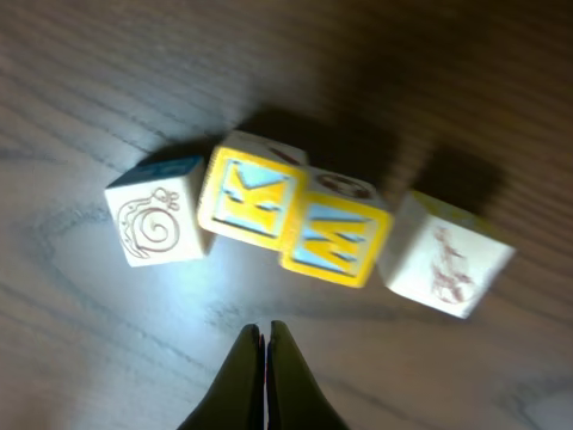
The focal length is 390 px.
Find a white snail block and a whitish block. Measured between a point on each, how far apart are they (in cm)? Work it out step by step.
White snail block: pixel (151, 196), depth ≈ 13.0 cm
Whitish block: pixel (445, 255), depth ≈ 12.9 cm
Gap in the image plane ≈ 10.0 cm
Depth gap = 13.0 - 12.9 = 0.1 cm
Straight-line distance = sqrt(gap in the image plane^2 + depth gap^2) = sqrt(10.0^2 + 0.1^2) = 10.0 cm
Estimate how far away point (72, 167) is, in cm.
16.0
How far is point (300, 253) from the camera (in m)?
0.132
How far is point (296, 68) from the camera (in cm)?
13.9
